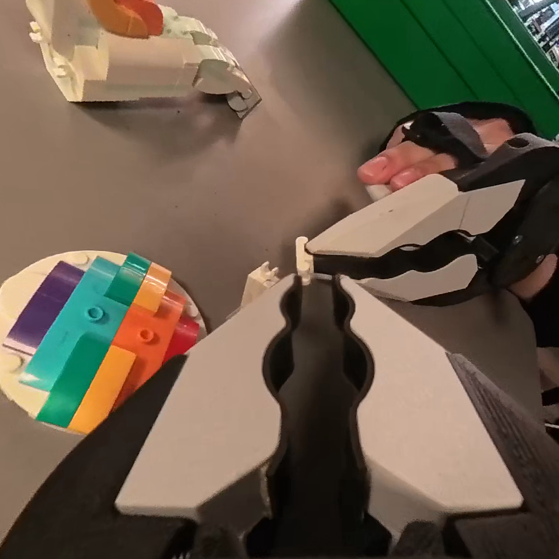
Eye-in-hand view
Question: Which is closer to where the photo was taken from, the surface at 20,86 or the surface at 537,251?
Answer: The surface at 20,86.

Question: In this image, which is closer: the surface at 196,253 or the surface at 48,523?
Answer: The surface at 48,523.

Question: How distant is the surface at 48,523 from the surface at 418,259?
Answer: 6.7 in.

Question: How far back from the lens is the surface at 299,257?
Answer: 6.4 in.

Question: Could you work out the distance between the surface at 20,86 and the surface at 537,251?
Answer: 9.9 in.

